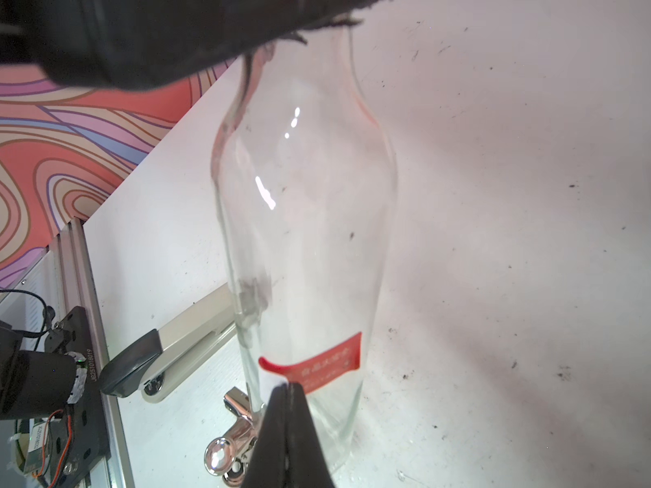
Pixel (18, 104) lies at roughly 0.347 meters from the camera.
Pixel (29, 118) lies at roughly 0.362 meters from the camera.
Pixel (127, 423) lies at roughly 0.261 meters from the camera.
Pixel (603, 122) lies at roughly 0.241 meters from the camera.
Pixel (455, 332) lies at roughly 0.211 meters from the camera.
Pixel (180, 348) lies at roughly 0.234 meters from the camera.
